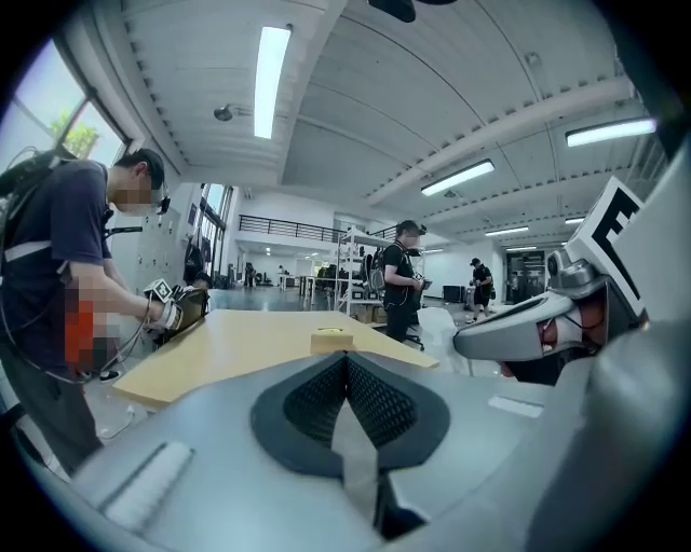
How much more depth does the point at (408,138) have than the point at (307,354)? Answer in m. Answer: 1.1 m.
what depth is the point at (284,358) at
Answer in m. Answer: 0.5 m.
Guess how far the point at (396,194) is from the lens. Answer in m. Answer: 3.1 m.
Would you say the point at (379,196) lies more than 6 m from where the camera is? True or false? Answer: False.
